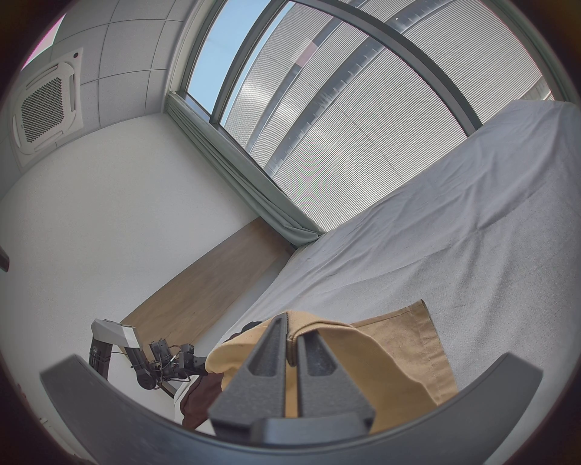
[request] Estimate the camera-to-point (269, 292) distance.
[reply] 944 mm
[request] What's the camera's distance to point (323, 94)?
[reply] 832 mm
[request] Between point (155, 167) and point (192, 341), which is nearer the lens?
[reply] point (192, 341)
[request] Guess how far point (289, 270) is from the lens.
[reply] 1066 mm
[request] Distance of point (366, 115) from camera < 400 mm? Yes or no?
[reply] no
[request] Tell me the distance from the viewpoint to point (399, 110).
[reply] 657 mm
